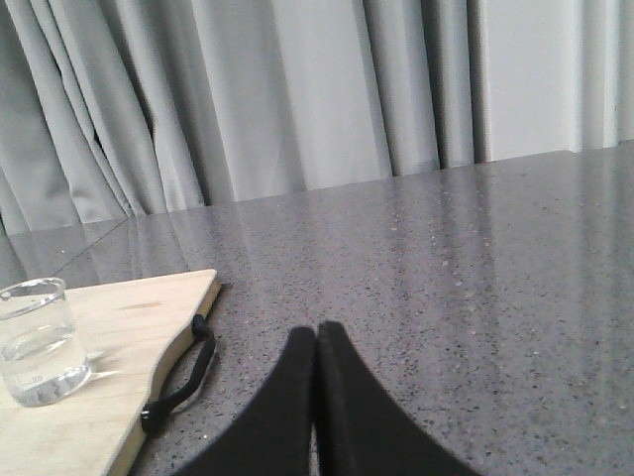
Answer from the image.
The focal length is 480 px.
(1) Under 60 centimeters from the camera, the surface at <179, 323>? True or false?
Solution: true
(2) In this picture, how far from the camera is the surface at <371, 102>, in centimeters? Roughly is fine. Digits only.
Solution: 70
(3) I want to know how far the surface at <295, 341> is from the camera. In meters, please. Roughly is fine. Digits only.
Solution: 0.10
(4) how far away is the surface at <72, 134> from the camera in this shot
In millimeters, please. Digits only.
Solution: 713
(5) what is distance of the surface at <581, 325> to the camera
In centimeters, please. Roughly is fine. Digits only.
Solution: 30
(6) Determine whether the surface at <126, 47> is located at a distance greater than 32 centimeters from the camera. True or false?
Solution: true
